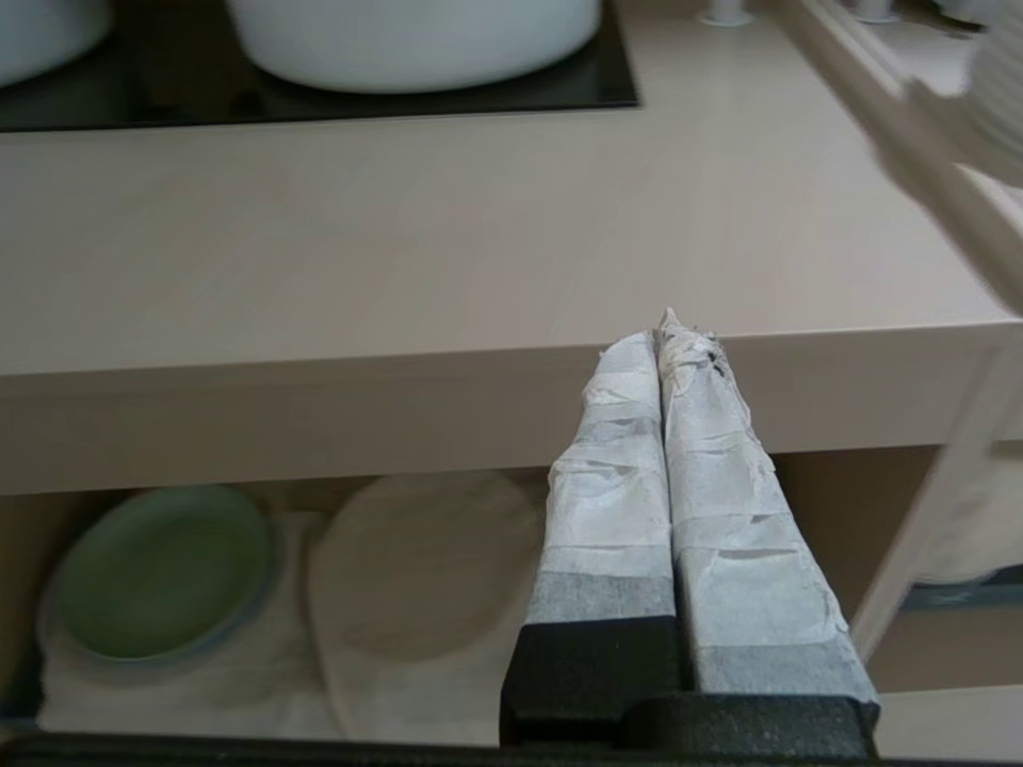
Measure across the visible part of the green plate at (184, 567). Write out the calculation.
Physical size ≈ 21.1 cm
Edge pixels: (58, 601), (273, 544)
Size in pixels = sqrt((273 - 58)^2 + (601 - 544)^2) = 222 px
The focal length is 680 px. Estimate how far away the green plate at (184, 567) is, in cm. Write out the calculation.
Depth = focal length * physical size / size in pixels = 680 * 21.1 / 222 = 64.6 cm
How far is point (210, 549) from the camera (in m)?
0.709
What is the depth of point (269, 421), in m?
0.342
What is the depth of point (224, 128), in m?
0.487
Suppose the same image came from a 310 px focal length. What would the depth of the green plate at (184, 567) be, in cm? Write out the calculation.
Depth = focal length * physical size / size in pixels = 310 * 21.1 / 222 = 29.5 cm
